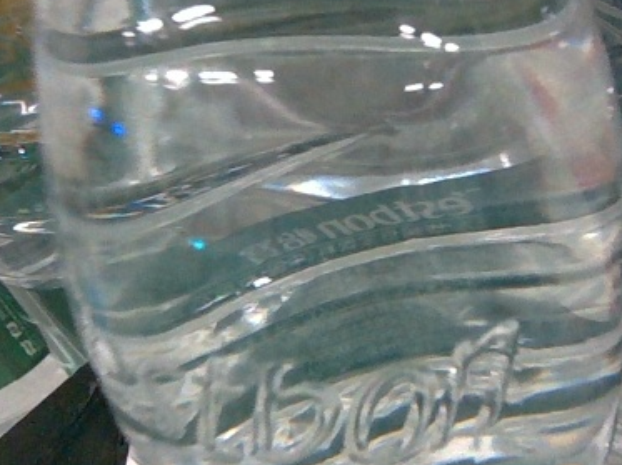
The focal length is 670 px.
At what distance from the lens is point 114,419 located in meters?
0.09

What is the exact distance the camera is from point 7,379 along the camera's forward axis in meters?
0.19

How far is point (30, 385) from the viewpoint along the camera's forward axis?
0.657 feet

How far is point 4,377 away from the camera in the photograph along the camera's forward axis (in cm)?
19.3

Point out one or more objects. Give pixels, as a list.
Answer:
- ribbed bottle (336,202)
